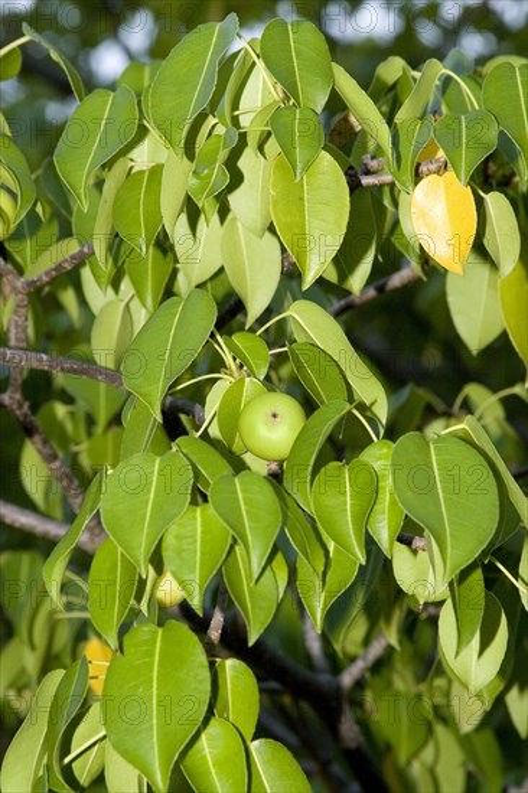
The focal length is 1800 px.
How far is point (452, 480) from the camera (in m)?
0.775
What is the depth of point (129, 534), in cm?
75.9
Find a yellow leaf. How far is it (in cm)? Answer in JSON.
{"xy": [445, 219], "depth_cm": 86.8}
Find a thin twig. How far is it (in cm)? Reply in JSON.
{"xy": [364, 662], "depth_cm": 117.9}
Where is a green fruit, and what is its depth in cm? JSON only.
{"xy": [271, 426], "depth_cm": 80.5}
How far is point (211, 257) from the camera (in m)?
0.943
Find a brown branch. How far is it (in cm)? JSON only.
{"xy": [375, 290], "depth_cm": 114.3}
